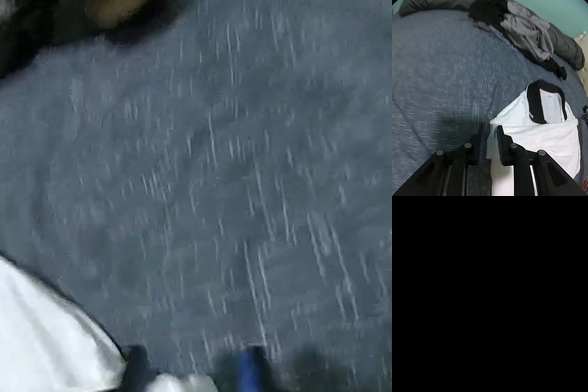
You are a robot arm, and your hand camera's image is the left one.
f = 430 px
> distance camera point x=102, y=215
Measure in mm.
Point x=102, y=215 sits about 210 mm away.
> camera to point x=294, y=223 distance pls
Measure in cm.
17.6 cm or so.
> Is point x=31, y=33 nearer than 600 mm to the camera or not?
yes
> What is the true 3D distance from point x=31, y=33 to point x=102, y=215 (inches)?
About 7.0 in.
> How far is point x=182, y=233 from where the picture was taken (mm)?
Approximately 191 mm.
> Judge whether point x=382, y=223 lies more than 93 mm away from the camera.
yes
